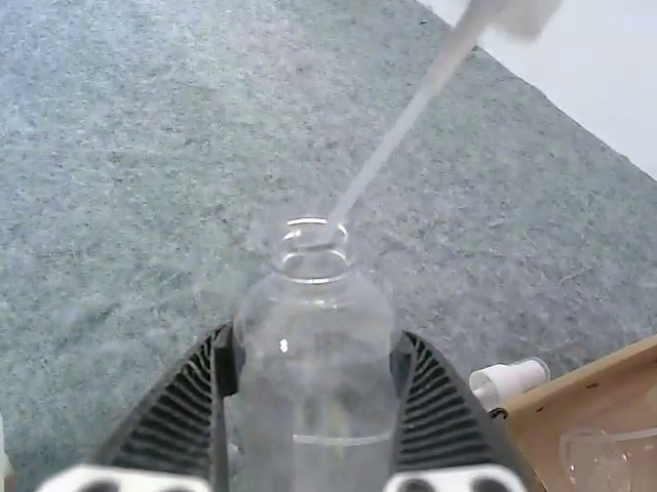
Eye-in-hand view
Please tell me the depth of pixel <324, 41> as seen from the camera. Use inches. 18.6 inches
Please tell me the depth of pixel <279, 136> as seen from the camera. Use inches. 14.5 inches
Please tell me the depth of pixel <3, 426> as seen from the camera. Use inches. 8.2 inches
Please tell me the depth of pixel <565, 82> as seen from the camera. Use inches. 18.3 inches
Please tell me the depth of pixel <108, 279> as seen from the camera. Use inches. 10.4 inches
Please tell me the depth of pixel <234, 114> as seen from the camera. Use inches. 14.7 inches
